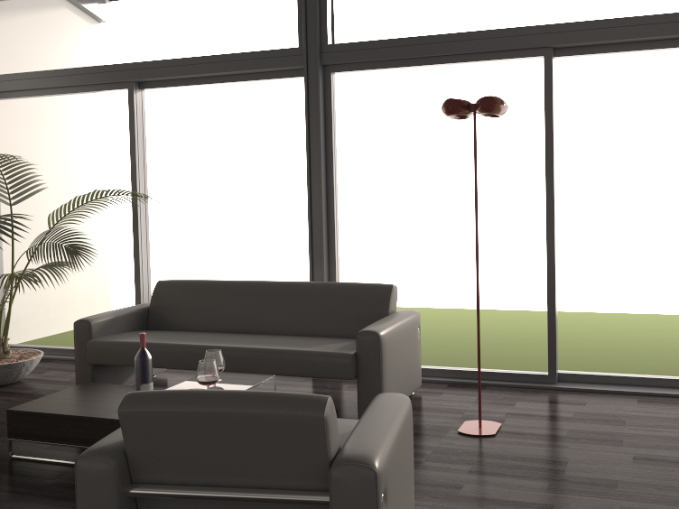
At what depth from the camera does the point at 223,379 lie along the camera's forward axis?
422cm

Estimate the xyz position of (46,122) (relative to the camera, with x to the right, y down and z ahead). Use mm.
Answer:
(-2814, -1274, 7751)

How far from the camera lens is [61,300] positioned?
7989 mm

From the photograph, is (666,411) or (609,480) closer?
(609,480)

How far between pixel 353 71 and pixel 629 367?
2.91 meters

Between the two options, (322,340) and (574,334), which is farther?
(574,334)

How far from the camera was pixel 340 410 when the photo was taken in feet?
15.9

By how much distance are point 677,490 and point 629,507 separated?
0.31 metres

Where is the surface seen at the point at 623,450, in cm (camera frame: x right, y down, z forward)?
(140, 97, 395)

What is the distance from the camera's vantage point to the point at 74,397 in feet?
14.2

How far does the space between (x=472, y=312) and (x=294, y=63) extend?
152 inches

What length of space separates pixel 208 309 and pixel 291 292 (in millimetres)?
620

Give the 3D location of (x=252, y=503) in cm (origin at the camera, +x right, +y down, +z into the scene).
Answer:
(-26, 76, 248)

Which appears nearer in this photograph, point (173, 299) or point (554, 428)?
point (554, 428)

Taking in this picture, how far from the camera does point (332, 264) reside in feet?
18.9

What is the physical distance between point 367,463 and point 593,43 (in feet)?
12.0

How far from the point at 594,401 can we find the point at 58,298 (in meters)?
5.31

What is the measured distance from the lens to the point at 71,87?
6496mm

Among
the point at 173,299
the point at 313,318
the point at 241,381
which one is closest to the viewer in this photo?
the point at 241,381

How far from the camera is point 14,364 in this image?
5645mm

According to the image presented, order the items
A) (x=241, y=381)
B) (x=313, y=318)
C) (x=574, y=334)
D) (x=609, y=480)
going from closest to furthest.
(x=609, y=480), (x=241, y=381), (x=313, y=318), (x=574, y=334)

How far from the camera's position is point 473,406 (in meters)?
4.84

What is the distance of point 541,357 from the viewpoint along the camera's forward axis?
6162 millimetres
